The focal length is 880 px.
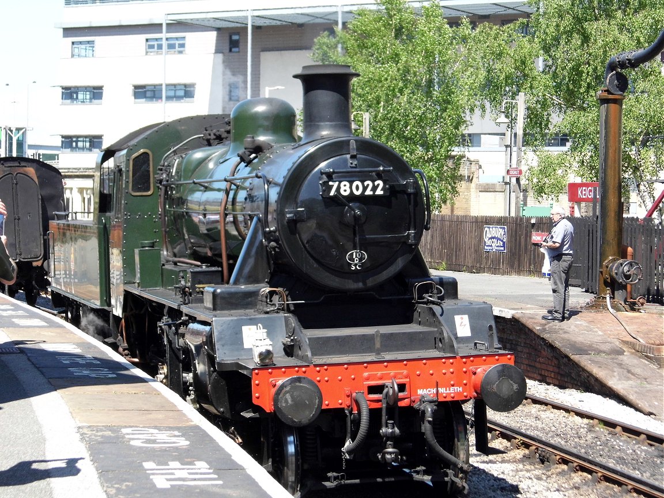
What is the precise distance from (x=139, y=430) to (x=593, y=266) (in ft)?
43.1

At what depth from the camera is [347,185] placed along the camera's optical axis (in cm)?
695

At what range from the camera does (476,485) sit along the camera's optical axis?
24.5 feet

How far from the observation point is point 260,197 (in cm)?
729

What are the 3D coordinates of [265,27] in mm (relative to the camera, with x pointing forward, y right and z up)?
(53375, -4042, 13421)

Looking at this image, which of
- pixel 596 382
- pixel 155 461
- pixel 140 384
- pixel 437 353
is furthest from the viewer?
pixel 596 382

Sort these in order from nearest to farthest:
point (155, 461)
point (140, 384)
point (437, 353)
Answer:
point (155, 461) < point (437, 353) < point (140, 384)

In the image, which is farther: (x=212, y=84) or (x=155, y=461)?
(x=212, y=84)

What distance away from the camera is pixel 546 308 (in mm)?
14523

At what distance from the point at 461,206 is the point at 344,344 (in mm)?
34027

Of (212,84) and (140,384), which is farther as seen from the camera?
(212,84)

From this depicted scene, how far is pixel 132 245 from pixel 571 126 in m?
17.7

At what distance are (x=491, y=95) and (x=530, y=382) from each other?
21.2 meters

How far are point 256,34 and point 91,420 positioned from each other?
49579 mm

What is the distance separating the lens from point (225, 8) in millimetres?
52094

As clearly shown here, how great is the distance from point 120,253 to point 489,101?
2560 cm

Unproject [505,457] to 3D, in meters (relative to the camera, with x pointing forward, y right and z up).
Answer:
(8.38, 1.65, -1.99)

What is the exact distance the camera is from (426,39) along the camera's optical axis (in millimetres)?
32688

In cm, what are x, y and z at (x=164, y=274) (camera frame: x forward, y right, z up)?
(946, -180, -28)

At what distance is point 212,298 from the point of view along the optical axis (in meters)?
6.96

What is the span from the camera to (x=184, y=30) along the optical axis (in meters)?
54.8

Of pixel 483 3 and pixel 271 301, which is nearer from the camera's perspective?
pixel 271 301

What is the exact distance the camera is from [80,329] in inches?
525
